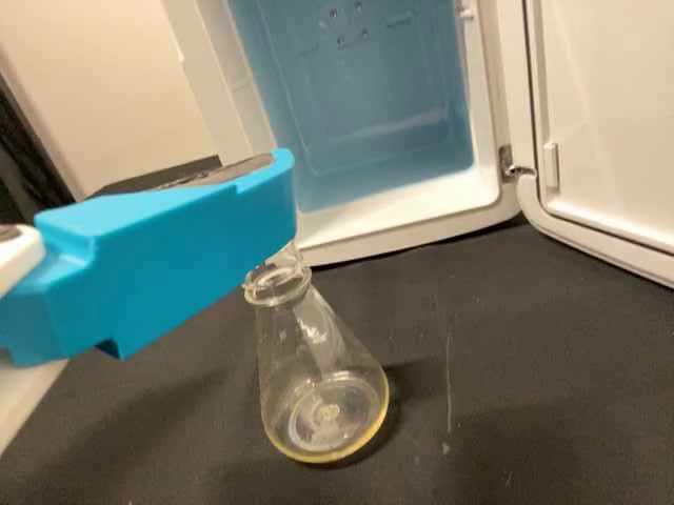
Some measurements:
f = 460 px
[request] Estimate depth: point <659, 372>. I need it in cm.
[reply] 26.5 centimetres, roughly.
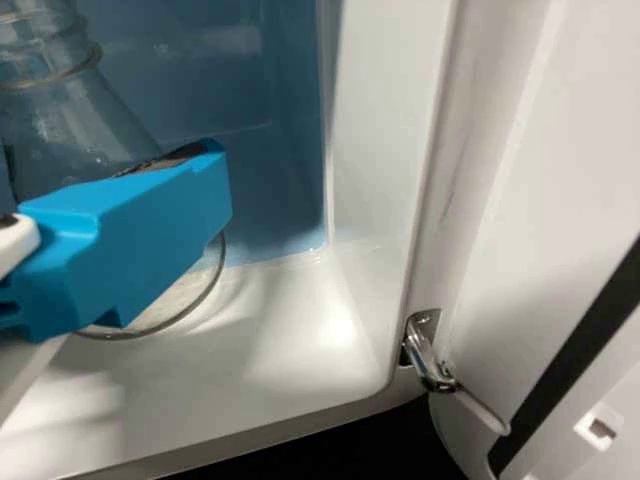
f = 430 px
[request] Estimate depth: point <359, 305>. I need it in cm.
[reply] 18.4 centimetres, roughly.
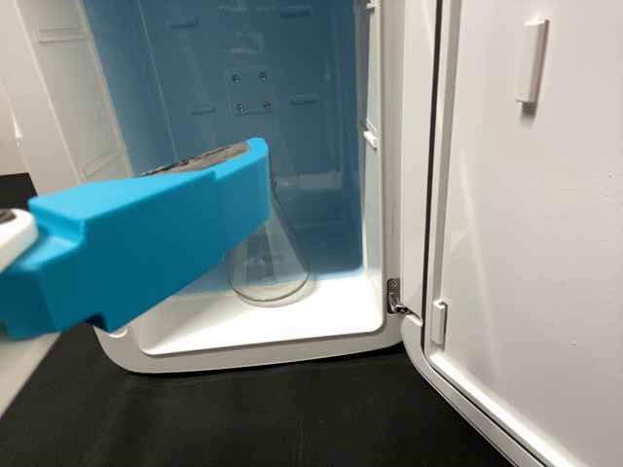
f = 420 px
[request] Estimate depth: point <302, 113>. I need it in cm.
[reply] 49.1 centimetres, roughly.
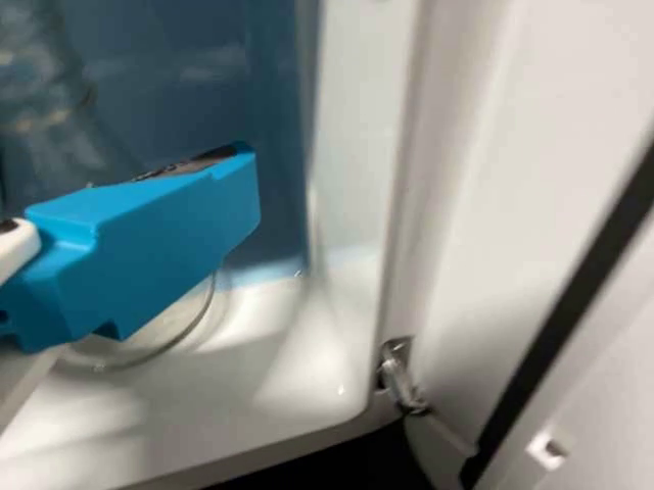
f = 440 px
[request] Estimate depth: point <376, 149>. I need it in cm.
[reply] 11.1 centimetres, roughly.
